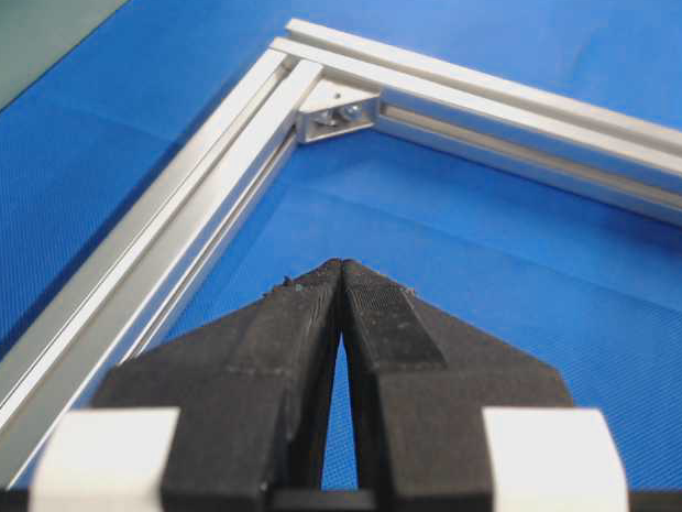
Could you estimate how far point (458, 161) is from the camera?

In this image, the depth of point (458, 161) is roughly 0.307 meters.

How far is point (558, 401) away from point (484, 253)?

The 3D distance between point (558, 401) and point (484, 253) comes to 0.205 meters.

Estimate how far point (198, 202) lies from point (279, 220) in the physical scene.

The direct distance between point (279, 220) and point (198, 202) works out to 0.038 meters.

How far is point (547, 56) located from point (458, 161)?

Going straight from point (547, 56) to point (458, 161) covers 0.100 meters.

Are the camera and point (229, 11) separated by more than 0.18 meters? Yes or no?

Yes

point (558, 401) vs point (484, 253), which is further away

Between point (484, 253) and point (558, 401), the one that lies farther from the camera is point (484, 253).

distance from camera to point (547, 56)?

Judging by eye, point (547, 56) is 0.363 meters from the camera.

